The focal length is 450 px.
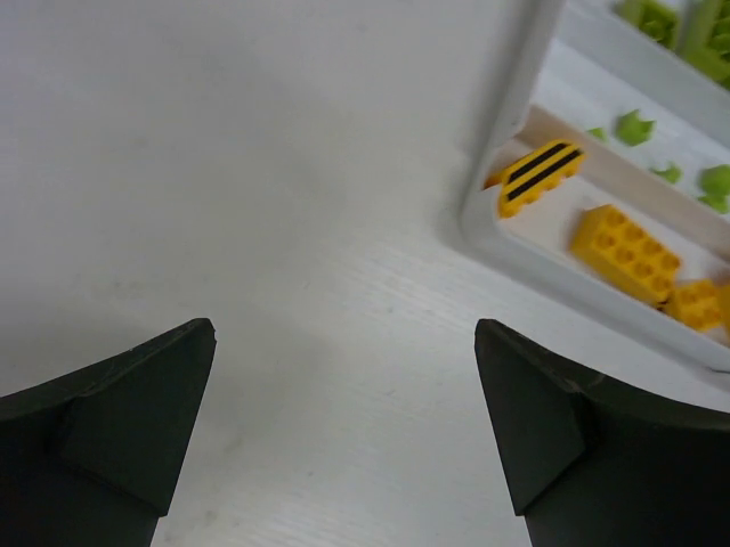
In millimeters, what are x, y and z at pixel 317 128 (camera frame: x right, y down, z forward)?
(-27, -83, 243)

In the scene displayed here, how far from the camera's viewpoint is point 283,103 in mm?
239

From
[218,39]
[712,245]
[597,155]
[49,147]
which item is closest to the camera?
[49,147]

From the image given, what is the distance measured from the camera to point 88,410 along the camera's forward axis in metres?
0.08

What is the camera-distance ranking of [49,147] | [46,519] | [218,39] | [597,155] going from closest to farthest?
[46,519], [49,147], [218,39], [597,155]

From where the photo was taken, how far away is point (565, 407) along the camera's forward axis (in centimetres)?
8.7

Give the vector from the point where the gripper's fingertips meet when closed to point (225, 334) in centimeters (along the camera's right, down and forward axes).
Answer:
(-6.5, 1.1, 7.2)

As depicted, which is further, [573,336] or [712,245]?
[712,245]

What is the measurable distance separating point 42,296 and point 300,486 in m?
0.15

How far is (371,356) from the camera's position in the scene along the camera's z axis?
24.1cm

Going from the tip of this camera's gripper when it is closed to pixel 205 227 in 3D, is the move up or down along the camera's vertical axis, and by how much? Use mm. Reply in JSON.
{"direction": "up", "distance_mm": 43}

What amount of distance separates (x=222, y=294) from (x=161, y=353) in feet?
0.37

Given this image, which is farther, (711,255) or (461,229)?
(711,255)

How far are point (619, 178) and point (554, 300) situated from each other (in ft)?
0.28

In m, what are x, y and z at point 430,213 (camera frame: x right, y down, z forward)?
(0.037, -0.038, 0.258)

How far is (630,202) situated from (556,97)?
0.09 m

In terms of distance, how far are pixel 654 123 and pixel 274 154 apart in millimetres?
247

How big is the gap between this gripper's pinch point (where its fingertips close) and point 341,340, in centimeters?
9.0

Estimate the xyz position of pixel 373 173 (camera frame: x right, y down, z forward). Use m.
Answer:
(0.004, -0.059, 0.250)

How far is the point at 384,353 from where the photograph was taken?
244 mm

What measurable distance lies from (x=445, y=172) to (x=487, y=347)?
14.8 cm

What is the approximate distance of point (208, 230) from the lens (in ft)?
0.73

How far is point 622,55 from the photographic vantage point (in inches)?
11.24

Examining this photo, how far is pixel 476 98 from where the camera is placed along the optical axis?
0.895 feet

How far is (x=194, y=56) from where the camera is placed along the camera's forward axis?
228 mm

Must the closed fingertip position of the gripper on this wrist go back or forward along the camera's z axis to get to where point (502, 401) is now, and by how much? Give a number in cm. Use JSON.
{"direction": "back", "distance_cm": 2.3}
